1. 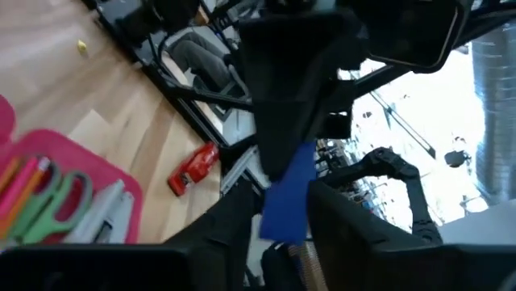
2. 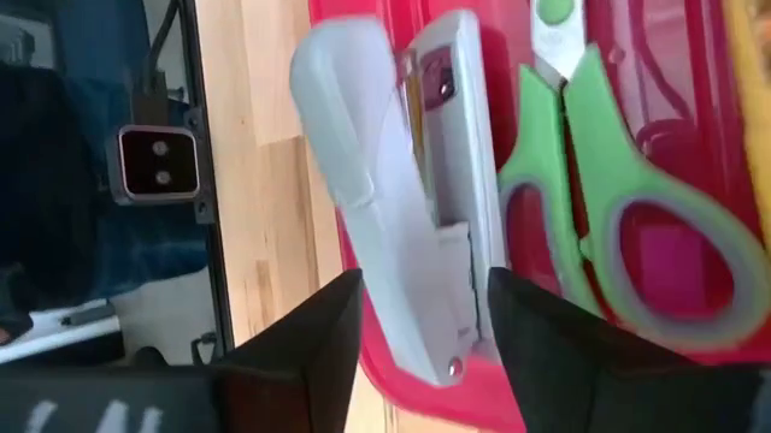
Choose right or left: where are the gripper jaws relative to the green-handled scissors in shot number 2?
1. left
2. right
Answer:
1.
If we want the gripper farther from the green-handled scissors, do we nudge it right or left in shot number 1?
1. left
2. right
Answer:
2.
